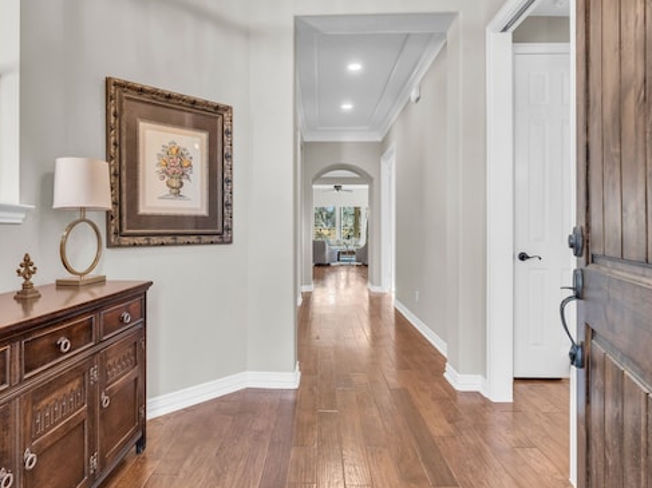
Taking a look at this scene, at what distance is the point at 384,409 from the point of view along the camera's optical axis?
2.79 metres

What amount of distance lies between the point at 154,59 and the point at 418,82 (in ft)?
10.4

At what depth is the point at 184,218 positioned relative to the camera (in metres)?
2.75

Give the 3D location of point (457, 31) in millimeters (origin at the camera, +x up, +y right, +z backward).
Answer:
(1612, 989, -3128)

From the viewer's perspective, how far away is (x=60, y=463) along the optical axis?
1.53 metres

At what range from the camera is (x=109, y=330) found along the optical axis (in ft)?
6.02

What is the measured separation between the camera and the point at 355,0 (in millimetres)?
3058

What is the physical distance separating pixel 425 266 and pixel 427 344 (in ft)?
2.71

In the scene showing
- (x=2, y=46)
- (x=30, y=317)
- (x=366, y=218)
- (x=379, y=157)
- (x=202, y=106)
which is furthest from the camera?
(x=366, y=218)

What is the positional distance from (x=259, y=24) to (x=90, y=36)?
1221mm

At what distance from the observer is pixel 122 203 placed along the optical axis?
246 cm

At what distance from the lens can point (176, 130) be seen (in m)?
2.68

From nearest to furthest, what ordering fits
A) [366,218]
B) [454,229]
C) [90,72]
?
[90,72] < [454,229] < [366,218]

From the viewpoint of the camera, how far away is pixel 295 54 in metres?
3.12

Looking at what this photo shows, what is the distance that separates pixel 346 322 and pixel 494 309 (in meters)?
2.57

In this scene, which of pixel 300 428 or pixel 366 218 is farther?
pixel 366 218

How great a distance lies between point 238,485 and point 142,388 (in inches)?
27.2

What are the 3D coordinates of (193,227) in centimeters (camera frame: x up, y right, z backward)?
(11, -90, -279)

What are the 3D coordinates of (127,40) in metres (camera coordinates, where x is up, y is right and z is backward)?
(1.24, -1.21, -2.45)

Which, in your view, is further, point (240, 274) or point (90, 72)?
point (240, 274)

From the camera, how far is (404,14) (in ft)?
10.1

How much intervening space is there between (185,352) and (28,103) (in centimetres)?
171

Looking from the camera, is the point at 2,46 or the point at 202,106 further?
the point at 202,106
